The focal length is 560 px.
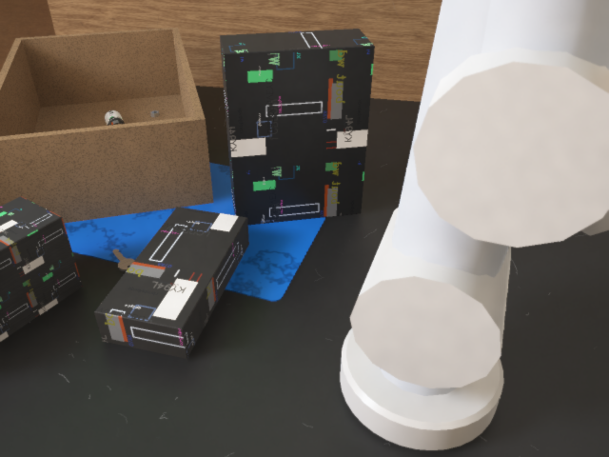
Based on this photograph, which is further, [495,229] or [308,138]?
[308,138]

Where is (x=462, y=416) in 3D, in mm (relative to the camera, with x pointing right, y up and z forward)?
(124, -148, 443)

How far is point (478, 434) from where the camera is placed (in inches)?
18.22

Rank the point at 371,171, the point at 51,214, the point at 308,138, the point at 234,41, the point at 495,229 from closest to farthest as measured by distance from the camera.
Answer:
1. the point at 495,229
2. the point at 51,214
3. the point at 234,41
4. the point at 308,138
5. the point at 371,171

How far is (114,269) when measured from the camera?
63.6 centimetres

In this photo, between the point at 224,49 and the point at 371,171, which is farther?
the point at 371,171

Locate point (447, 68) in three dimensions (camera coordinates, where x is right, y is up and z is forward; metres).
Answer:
(0.080, 0.090, 0.316)

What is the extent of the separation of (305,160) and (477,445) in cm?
35.8

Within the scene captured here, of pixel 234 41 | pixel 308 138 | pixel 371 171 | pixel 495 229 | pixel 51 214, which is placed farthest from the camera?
pixel 371 171

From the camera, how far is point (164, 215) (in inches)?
28.41

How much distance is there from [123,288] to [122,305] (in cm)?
2.5

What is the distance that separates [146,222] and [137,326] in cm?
21.8

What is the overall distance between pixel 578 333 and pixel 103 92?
0.835 meters

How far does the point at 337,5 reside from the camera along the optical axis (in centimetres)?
102.7

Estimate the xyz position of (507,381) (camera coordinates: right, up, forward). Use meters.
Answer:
(0.186, -0.139, 0.515)

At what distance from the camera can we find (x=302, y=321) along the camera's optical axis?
57.4 cm

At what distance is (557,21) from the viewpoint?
0.269m

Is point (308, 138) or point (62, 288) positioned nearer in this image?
point (62, 288)

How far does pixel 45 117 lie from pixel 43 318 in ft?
1.623

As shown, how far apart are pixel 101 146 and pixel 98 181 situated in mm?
48

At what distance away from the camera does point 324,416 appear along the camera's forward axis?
0.483m

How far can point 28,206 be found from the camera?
572mm

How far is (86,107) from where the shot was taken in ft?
3.223
